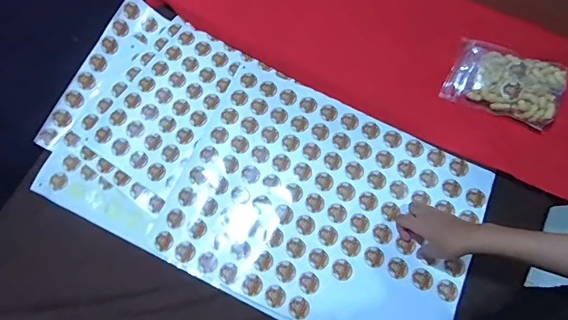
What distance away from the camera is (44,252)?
0.600 m

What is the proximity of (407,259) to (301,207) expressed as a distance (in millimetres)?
183

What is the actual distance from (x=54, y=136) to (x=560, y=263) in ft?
2.491

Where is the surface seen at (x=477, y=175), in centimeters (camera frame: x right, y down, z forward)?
(32.2, 2.5, 65.6)

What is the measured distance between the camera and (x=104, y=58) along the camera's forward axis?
67.9 centimetres

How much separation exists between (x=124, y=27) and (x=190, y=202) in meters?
0.354

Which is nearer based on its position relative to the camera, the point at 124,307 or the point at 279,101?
the point at 124,307

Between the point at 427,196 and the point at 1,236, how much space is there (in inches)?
27.67

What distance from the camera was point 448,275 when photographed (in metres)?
0.612

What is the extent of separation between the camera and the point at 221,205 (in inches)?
24.44

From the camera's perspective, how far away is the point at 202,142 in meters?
0.653

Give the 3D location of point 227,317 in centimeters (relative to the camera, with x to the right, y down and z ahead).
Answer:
(-9.1, 25.0, 61.6)

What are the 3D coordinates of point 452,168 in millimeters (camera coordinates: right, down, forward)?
(281, 14, 659)

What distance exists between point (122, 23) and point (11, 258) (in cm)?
44.2

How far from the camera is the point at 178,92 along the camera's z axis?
67.9 centimetres

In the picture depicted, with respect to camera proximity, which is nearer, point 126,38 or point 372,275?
point 372,275

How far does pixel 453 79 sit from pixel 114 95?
597mm

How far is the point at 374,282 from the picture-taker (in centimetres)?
60.7

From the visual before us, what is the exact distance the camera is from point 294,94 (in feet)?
2.252

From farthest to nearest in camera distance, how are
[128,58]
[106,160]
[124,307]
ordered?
[128,58], [106,160], [124,307]

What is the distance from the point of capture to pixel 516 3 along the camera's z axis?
68.6 cm

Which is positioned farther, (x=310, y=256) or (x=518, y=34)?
(x=518, y=34)

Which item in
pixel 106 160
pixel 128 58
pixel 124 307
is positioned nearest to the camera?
pixel 124 307
